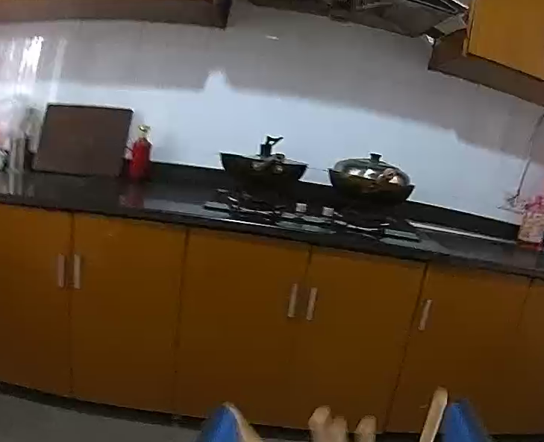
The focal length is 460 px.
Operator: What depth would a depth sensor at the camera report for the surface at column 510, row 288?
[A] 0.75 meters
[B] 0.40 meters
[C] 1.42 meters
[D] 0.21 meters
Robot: C
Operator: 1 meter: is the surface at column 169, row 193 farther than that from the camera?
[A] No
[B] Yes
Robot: B
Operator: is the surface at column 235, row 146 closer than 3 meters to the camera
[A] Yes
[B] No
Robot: A
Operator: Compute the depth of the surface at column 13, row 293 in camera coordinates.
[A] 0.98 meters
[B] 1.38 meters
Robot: B
